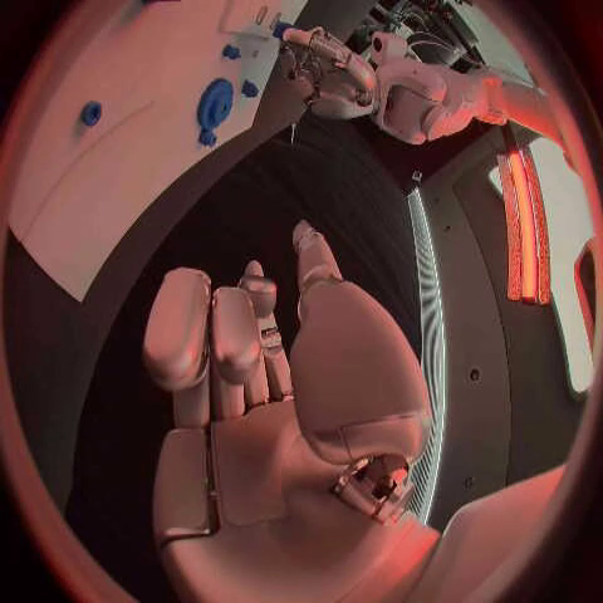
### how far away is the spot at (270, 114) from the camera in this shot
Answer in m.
~0.34 meters

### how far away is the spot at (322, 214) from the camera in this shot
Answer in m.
~0.95 meters

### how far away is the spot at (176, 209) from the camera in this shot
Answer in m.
~0.24 meters

